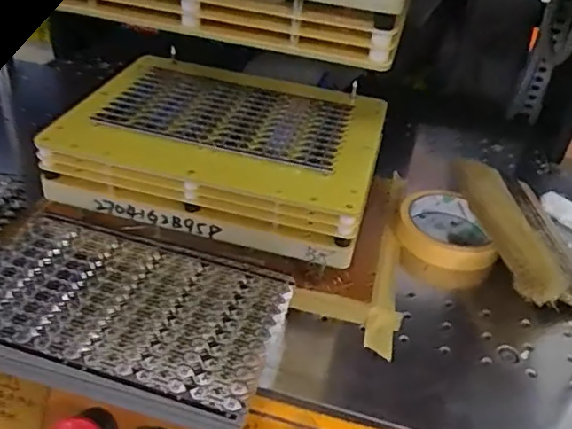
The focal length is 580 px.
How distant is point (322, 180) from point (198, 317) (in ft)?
0.443

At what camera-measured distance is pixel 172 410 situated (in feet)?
1.103

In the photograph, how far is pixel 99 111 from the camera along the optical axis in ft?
1.496

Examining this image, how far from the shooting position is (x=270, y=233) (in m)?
0.421

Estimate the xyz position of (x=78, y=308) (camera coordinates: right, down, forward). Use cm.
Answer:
(-12.9, 5.9, 36.1)

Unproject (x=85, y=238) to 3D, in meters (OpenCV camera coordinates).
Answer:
(-0.143, 0.017, 0.415)

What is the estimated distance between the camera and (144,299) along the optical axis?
0.372 m

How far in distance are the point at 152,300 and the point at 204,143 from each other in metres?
0.132

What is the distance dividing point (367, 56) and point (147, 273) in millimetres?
201

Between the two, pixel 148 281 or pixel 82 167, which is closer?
pixel 148 281

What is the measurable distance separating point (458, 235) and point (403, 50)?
36.1cm

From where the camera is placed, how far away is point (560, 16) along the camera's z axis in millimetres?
681

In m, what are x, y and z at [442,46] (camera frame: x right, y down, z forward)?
(0.227, -0.244, 0.843)

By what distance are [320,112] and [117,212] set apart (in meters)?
0.188

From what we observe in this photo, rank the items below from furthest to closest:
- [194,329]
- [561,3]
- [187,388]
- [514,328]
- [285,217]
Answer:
[561,3], [514,328], [285,217], [194,329], [187,388]

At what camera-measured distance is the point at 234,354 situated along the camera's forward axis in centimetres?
34.2

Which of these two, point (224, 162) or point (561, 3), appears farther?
point (561, 3)

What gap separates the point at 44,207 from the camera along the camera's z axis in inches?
17.72

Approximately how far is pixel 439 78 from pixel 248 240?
22.25 inches

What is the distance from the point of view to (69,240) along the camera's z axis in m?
0.412

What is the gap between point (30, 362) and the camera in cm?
34.0

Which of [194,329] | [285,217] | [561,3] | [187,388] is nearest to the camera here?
[187,388]

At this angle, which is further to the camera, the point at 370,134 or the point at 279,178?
the point at 370,134
